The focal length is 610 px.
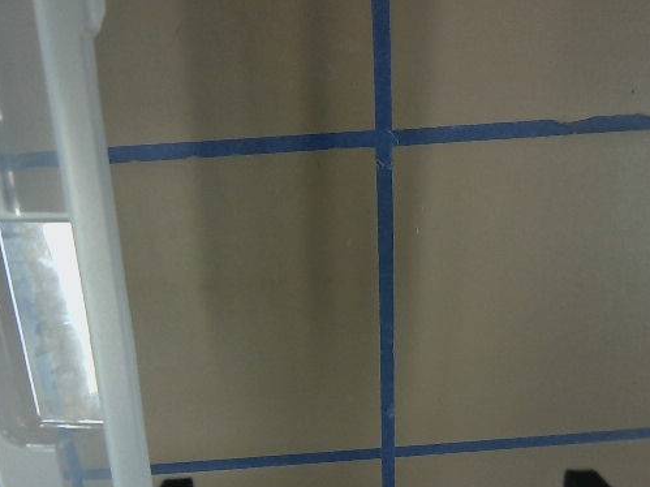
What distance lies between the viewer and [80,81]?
0.162 m

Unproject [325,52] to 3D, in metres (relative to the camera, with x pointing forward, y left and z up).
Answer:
(0.352, 0.000, 0.109)

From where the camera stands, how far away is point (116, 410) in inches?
8.01

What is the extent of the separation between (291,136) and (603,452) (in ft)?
1.129

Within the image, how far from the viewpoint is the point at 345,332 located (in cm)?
41.8

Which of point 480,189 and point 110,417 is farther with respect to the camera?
point 480,189

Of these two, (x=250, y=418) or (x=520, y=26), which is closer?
(x=520, y=26)

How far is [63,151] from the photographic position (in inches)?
7.20

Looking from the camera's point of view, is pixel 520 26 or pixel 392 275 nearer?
pixel 520 26

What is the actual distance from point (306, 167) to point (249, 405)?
7.14 inches

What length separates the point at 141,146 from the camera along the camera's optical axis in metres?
0.367

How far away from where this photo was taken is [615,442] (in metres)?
0.462

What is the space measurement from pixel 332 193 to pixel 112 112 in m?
0.139

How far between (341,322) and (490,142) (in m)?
0.153

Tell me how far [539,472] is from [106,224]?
0.416 m

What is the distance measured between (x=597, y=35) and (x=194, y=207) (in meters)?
0.260

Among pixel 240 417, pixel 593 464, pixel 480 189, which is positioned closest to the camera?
pixel 480 189

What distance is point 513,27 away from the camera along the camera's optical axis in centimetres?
35.1

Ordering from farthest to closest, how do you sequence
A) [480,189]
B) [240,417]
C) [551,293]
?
[240,417] → [551,293] → [480,189]

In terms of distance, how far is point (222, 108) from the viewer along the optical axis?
1.184 ft

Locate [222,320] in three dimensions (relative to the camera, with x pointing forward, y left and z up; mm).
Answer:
(411, 70, -53)

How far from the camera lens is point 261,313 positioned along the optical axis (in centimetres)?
41.0

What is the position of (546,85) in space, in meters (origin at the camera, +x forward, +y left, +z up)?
(0.363, -0.132, 0.094)
